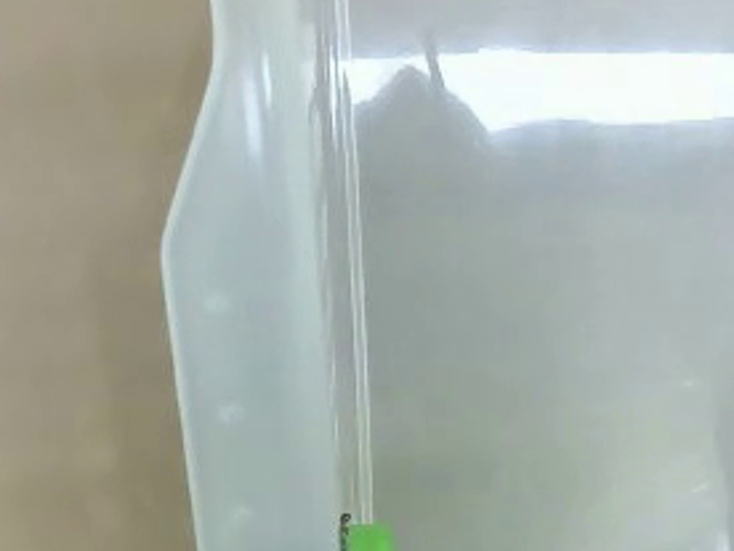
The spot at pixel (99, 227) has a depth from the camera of 16.8 cm.
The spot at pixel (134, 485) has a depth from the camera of 18.0 cm.
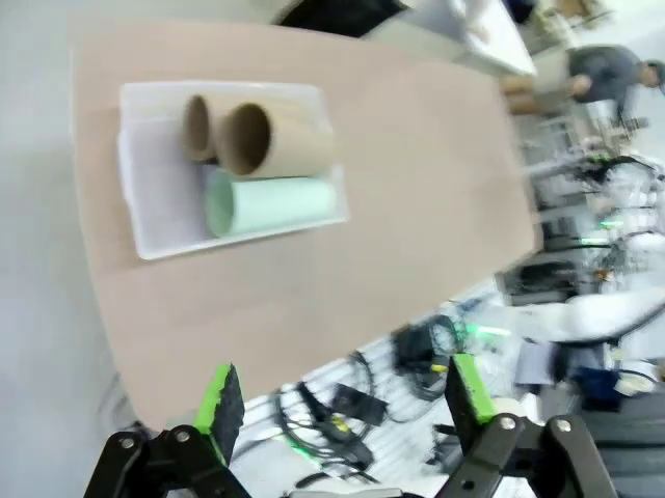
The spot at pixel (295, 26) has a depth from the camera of 117.8 cm.
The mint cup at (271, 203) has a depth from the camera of 44.7 cm.
